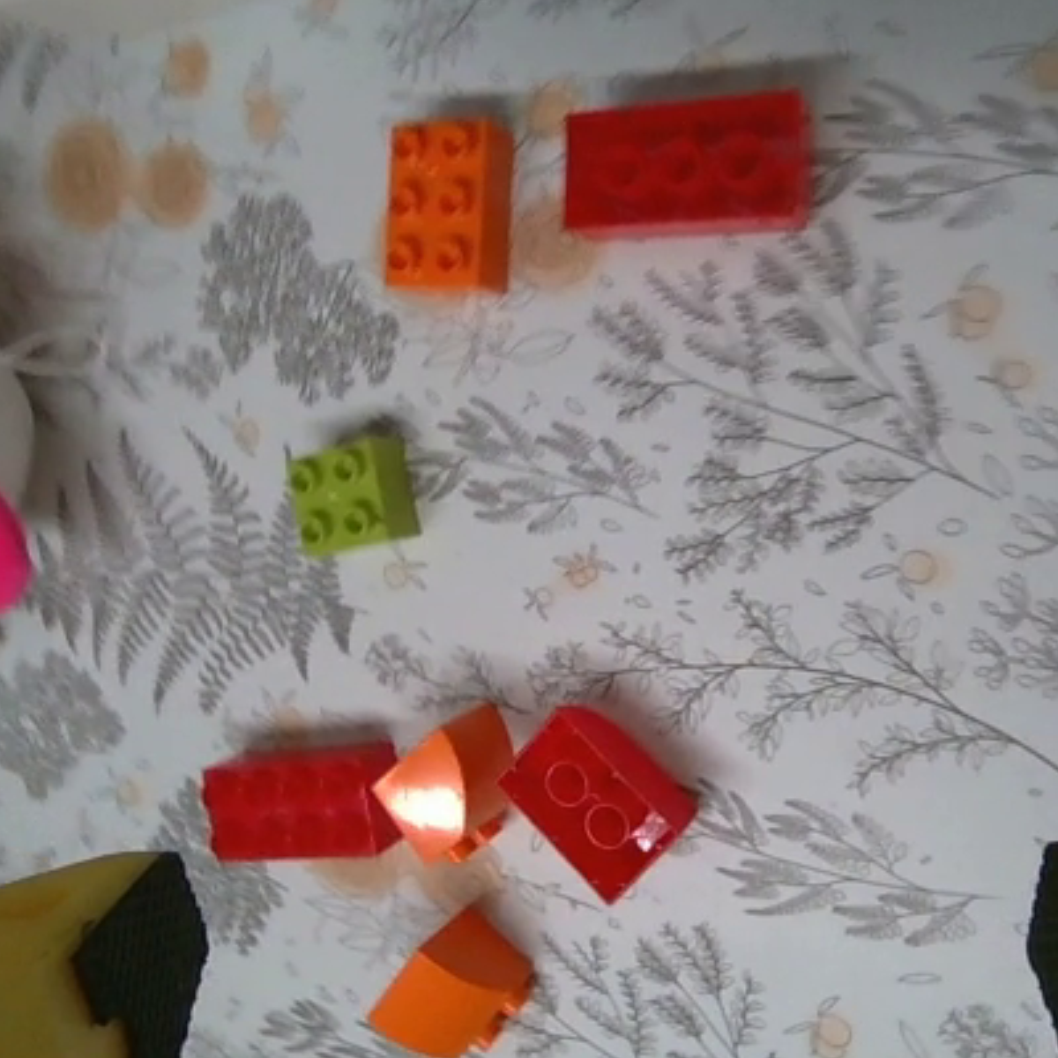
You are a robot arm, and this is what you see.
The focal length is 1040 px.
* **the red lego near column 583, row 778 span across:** 2 inches.
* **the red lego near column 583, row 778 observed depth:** 11 inches.
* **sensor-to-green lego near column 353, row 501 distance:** 12 inches.
